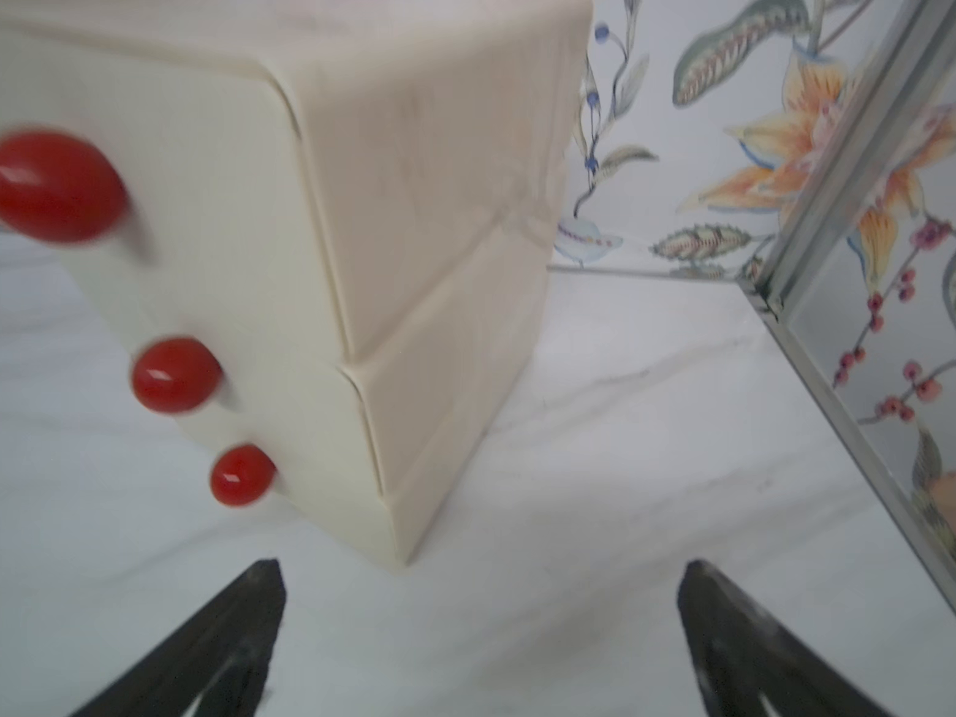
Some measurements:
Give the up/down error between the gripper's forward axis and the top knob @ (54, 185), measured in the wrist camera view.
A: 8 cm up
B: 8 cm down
A: 8 cm up

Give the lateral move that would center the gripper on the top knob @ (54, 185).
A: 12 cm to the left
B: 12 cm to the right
A: 12 cm to the left

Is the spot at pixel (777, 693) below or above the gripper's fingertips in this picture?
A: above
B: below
B: below

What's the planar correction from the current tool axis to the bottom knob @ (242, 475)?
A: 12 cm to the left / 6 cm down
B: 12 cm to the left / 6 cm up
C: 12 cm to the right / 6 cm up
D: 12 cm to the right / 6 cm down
A: 12 cm to the left / 6 cm down

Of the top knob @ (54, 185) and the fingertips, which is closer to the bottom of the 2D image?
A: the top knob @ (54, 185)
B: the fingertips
B: the fingertips

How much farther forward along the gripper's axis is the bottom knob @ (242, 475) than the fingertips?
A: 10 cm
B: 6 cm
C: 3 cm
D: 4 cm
A: 10 cm

